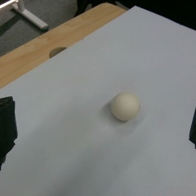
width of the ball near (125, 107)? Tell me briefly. I'd put it at 0.041 metres.
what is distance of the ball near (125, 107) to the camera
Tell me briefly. It's 0.236 metres away.
